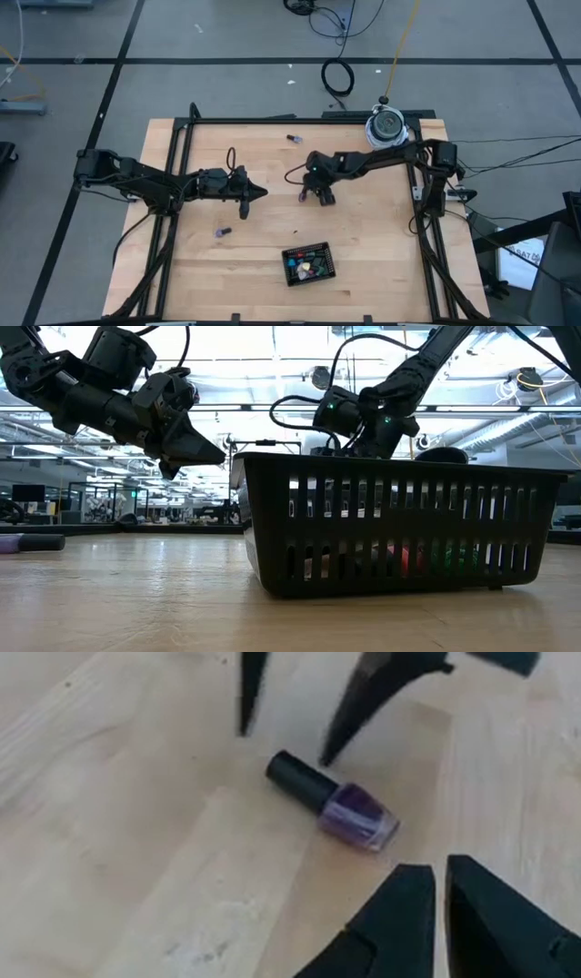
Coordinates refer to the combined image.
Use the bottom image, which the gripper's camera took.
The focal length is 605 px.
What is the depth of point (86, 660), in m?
0.308
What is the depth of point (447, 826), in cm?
28.9
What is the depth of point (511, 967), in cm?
6.8
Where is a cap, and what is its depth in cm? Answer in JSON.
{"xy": [294, 773], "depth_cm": 27.0}
